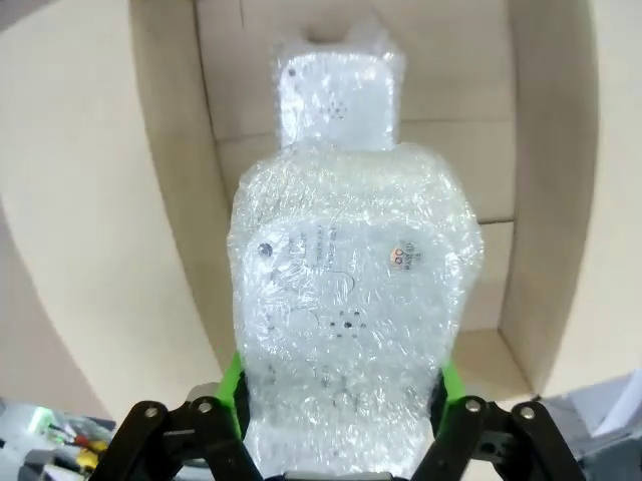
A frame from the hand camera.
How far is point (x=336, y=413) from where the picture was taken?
~12.2 centimeters.
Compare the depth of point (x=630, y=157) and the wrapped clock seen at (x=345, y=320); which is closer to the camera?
The wrapped clock seen at (x=345, y=320).
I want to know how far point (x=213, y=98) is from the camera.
~25.6 centimeters.
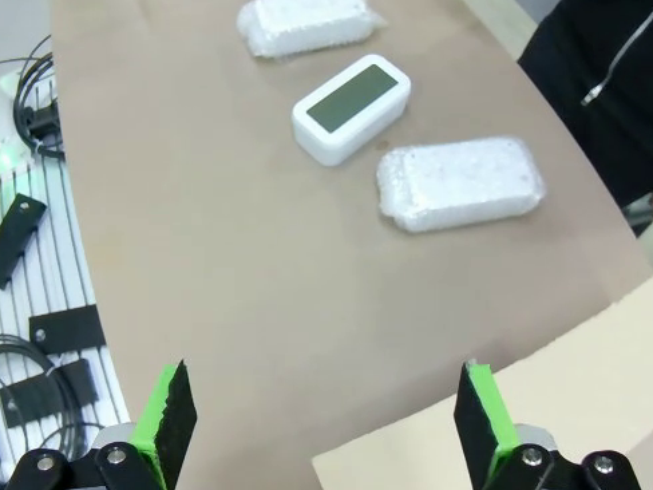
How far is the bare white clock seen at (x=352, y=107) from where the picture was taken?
~51.0 centimeters.
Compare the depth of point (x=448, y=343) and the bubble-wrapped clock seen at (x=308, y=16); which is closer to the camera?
Point (x=448, y=343).
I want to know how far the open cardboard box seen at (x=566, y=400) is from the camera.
~32.8 centimeters.
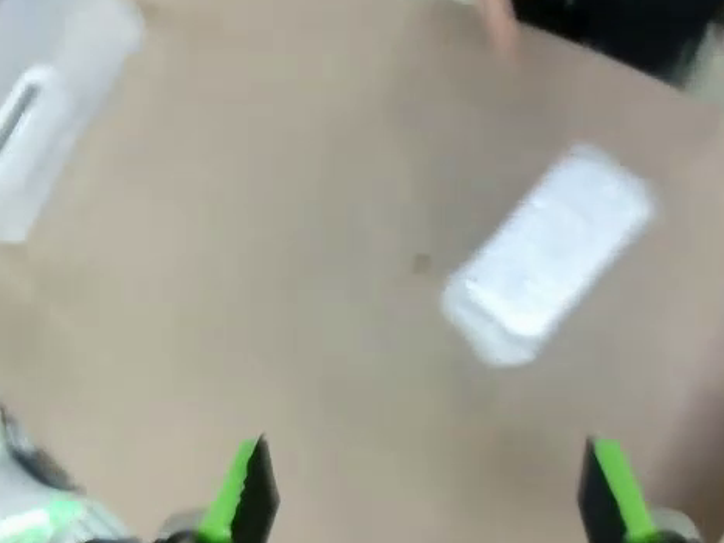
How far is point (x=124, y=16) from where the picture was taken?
~53.5 centimeters.
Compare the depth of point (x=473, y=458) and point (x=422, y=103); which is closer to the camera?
Point (x=473, y=458).
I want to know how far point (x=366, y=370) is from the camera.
~45.2 centimeters.
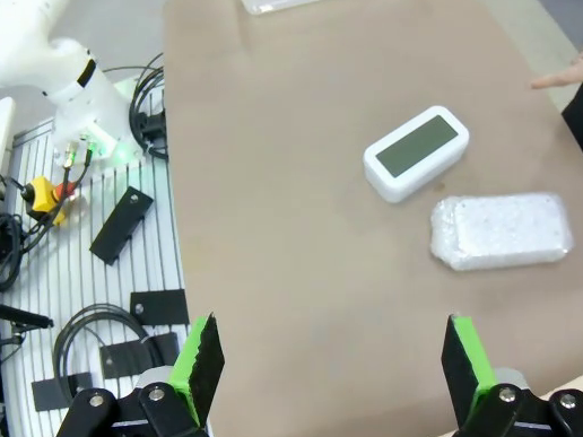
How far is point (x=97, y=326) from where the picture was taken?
~66.7 centimeters.
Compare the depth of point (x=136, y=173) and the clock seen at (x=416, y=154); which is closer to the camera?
The clock seen at (x=416, y=154).
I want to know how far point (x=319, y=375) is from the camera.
~45.3 centimeters.
